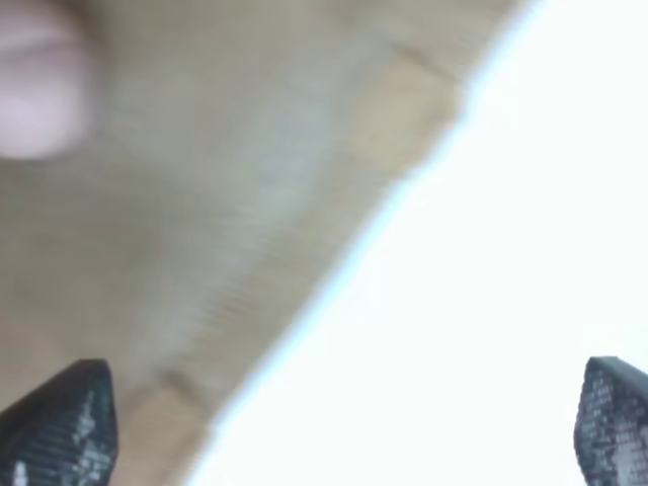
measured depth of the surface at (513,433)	27.9 cm
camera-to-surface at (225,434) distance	29.3 cm
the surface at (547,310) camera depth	27.3 cm
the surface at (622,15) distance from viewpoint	26.2 cm
